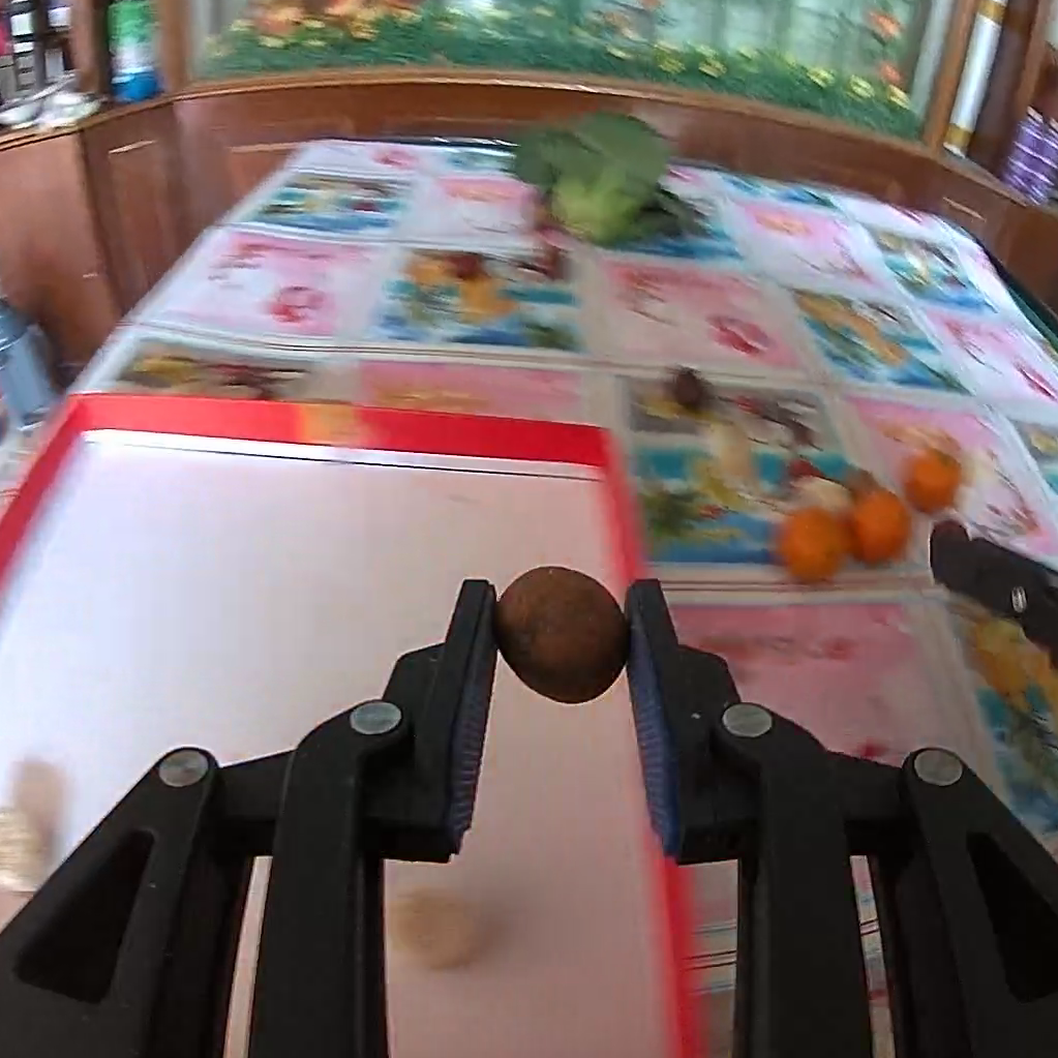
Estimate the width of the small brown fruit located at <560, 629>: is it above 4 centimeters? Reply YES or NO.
NO

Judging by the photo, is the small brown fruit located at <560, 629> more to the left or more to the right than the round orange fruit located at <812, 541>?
Left

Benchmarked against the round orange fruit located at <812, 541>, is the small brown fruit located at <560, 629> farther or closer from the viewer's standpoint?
Closer

